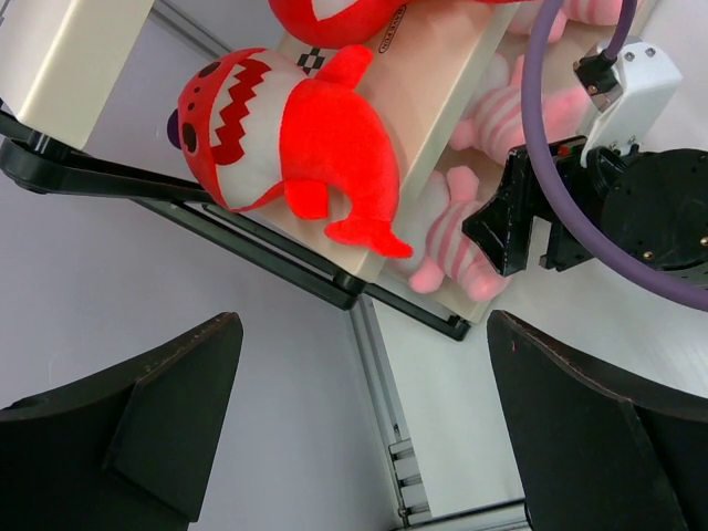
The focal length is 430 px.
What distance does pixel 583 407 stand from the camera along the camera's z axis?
8.3cm

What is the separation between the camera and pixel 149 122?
528 mm

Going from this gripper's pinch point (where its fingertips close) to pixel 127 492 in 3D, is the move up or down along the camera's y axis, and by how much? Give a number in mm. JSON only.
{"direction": "down", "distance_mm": 23}

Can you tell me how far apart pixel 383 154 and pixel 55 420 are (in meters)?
0.242

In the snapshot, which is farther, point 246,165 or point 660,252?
point 246,165

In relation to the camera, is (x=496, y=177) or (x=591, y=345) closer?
(x=591, y=345)

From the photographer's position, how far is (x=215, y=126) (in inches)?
11.65

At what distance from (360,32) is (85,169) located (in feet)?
0.733

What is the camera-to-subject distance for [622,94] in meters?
0.258

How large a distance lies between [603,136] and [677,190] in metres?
0.099

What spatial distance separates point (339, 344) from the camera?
0.610m

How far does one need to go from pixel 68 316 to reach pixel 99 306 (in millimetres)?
27

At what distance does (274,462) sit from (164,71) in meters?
0.528

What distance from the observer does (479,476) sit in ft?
1.447

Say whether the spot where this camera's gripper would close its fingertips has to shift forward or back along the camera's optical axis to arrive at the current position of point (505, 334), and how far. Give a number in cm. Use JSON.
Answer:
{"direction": "back", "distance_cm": 2.0}

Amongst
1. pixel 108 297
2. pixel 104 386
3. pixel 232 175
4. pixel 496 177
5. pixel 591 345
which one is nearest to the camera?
pixel 104 386

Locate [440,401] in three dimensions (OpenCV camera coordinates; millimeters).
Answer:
(92, 152, 487)

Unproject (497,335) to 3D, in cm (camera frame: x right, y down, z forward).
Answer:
(4.4, 2.2, 13.7)

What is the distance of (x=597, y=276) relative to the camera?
421mm

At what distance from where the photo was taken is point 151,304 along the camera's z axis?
0.413 m

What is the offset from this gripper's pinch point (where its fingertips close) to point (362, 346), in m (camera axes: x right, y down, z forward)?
(0.003, 0.094, 0.458)

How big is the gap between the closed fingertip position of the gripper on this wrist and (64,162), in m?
0.142

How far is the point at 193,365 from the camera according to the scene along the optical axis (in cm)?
10.9

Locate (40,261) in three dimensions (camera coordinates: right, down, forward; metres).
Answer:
(-0.263, -0.004, 0.352)

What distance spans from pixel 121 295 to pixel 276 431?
0.208m

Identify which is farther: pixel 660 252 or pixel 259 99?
pixel 259 99

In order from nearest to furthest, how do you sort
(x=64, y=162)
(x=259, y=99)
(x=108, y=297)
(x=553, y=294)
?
(x=64, y=162) < (x=259, y=99) < (x=108, y=297) < (x=553, y=294)
